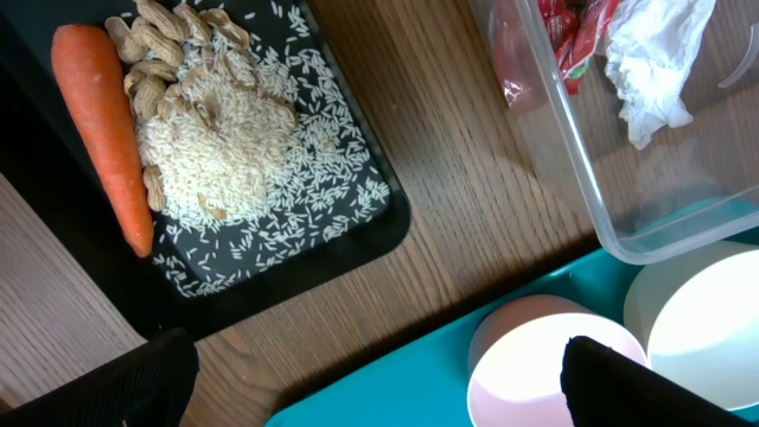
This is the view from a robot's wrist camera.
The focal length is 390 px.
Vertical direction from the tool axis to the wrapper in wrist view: up
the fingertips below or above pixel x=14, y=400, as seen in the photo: above
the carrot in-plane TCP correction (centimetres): 15.2 left; 2.1 up
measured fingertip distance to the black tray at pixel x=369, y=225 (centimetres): 16.6
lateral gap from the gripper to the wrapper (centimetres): 10.3 right
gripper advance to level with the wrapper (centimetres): 15.9
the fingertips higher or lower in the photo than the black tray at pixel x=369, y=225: lower
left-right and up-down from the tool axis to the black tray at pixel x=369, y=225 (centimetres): 0.7 left; 4.9 down
